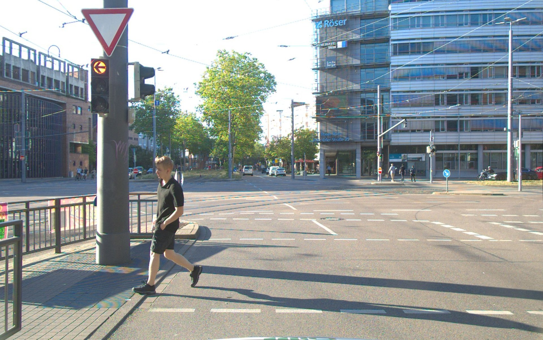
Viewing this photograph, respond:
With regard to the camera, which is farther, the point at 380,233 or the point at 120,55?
the point at 380,233

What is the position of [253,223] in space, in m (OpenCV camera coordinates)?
(-0.63, 1.52, 13.07)

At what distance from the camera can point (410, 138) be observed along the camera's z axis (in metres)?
60.1

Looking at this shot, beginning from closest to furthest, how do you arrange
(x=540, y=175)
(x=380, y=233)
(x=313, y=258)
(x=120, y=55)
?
1. (x=120, y=55)
2. (x=313, y=258)
3. (x=380, y=233)
4. (x=540, y=175)

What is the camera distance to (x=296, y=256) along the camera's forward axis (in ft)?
26.6

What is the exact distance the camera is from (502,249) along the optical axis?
29.7 ft

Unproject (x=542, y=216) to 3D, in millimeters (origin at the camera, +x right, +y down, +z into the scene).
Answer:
(8926, 1557, 15293)

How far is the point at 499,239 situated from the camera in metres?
10.3

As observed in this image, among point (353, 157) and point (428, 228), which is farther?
point (353, 157)

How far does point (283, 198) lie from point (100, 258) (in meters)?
16.6

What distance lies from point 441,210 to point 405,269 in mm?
10504

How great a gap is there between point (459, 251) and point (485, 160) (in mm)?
57154

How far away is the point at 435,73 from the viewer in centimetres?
5974

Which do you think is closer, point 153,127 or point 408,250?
point 408,250

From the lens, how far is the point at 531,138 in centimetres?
5866

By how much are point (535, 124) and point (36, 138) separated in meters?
64.7

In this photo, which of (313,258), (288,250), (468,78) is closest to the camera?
(313,258)

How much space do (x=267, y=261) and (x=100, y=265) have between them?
267 cm

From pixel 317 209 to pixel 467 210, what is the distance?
5635mm

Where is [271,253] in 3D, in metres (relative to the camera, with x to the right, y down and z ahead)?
(-0.09, 1.50, 8.29)

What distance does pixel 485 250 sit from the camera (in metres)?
8.94

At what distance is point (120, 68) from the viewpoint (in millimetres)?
7332

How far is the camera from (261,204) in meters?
19.8
